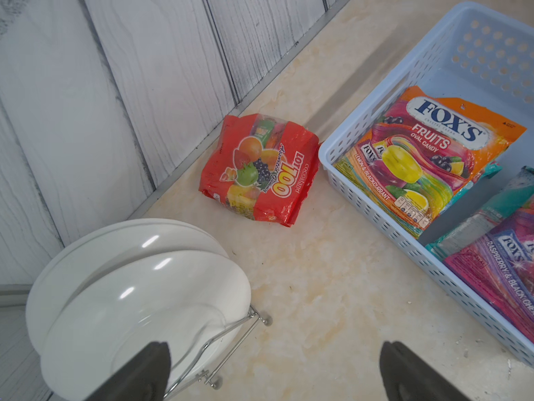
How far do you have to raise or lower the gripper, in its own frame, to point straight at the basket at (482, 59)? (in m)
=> up 0.125
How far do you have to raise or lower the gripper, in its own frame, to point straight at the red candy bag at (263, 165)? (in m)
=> up 0.001
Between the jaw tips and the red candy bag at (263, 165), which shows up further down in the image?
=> the jaw tips
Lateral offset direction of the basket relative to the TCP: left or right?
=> right
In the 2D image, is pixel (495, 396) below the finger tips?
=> yes
